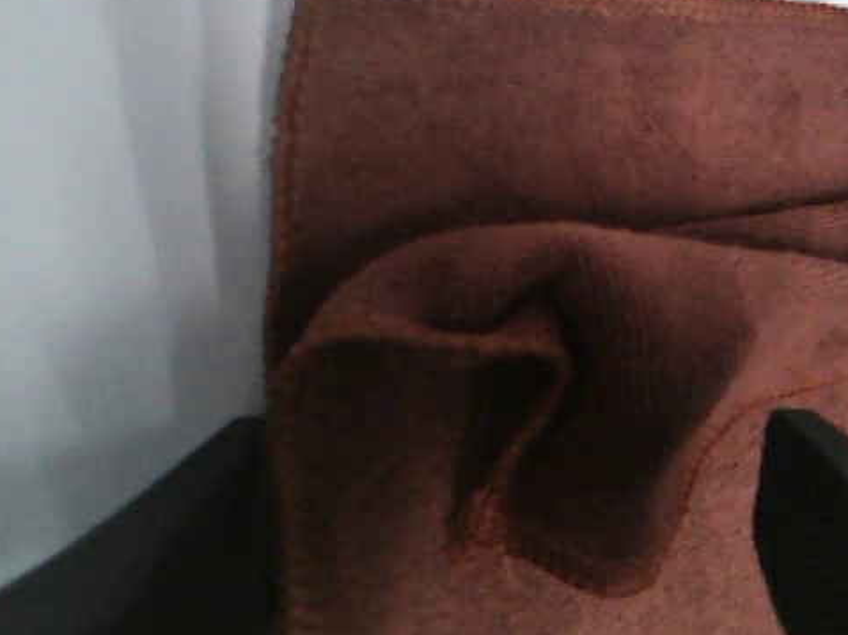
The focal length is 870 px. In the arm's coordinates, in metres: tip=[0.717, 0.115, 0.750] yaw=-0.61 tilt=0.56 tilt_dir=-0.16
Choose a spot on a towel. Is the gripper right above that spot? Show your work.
Towel: pixel (834, 165)
Spot straight below the gripper: (496, 462)
Error right in the picture ~ 0.090 m
Error up in the picture ~ 0.041 m
Picture right, in the arm's axes = (cos(yaw), sin(yaw)) = (cos(-0.61), sin(-0.61)) = (0.820, -0.573)
Picture up, in the arm's axes = (-sin(yaw), cos(yaw)) = (0.573, 0.820)
Move = error right * picture right + error up * picture up = 0.090 * (0.820, -0.573) + 0.041 * (0.573, 0.820) = (0.097, -0.018) m
Goal = tip + move = (0.717, 0.115) + (0.097, -0.018) = (0.814, 0.097) m
Length of the move = sqrt(0.097**2 + (-0.018)**2) = 0.099 m
Lined up (within 0.02 m)? 0.099 >= 0.02, so no
